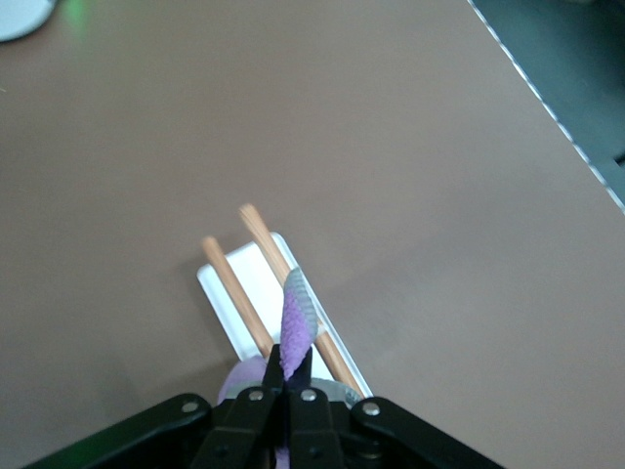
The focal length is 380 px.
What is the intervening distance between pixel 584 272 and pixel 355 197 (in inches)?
12.99

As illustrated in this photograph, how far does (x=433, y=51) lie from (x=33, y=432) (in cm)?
69.2

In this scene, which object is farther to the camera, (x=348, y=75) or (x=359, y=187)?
(x=348, y=75)

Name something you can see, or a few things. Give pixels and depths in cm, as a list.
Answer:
- plate (249,269): 43.5 cm
- towel (294,327): 14.0 cm

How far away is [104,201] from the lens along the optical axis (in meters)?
0.44

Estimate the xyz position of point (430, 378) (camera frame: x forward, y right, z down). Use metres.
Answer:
(0.437, 0.133, 0.162)

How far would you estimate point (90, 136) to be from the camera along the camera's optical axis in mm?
457

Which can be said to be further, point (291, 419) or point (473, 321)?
point (473, 321)

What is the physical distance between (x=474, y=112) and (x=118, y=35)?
50.9 cm

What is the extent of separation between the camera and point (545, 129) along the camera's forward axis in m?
0.57

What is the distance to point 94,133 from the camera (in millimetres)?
459

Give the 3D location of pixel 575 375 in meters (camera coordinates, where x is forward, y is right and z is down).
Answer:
(0.467, 0.324, 0.171)

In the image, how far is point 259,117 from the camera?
500 mm

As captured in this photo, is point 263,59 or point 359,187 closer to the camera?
point 359,187

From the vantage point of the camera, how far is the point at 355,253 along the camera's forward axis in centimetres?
46.7

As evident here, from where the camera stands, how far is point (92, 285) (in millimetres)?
409

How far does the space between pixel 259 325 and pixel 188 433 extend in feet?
0.73

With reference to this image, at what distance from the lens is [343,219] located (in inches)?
18.78
